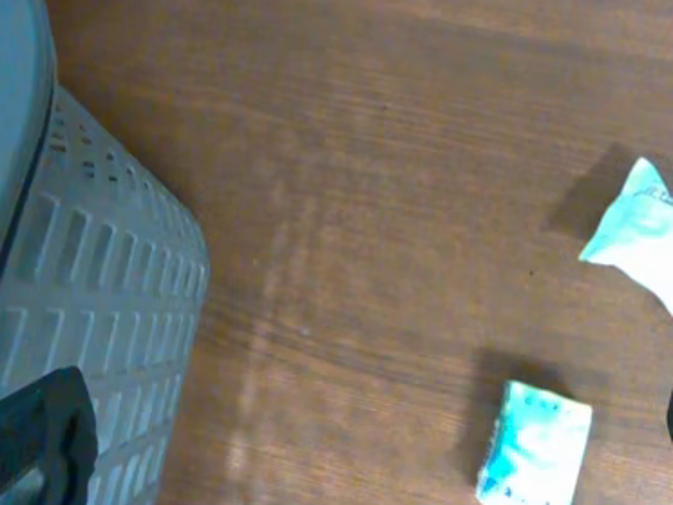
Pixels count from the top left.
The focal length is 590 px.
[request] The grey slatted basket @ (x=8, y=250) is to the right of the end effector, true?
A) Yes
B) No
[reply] B
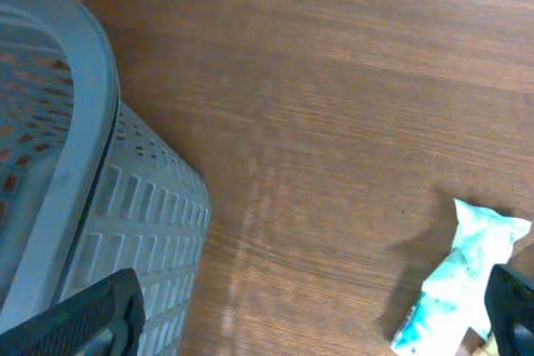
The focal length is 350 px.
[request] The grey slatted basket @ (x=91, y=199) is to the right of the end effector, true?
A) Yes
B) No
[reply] B
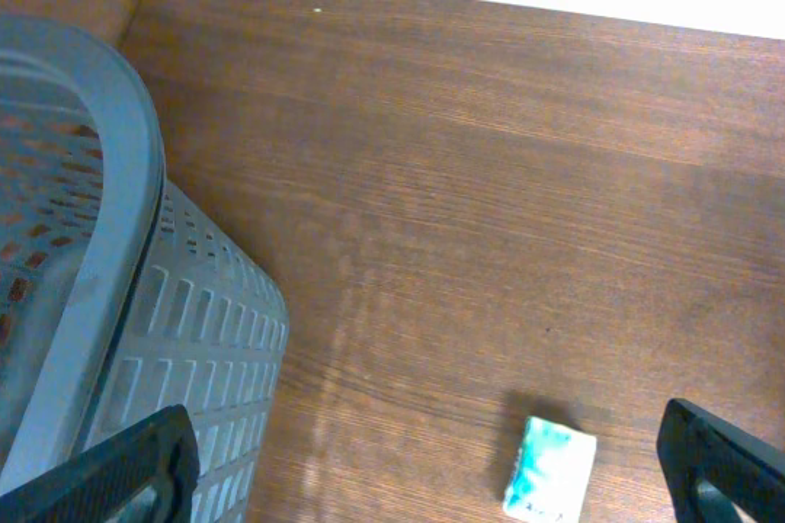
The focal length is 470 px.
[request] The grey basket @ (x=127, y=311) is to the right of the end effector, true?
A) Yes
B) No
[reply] B
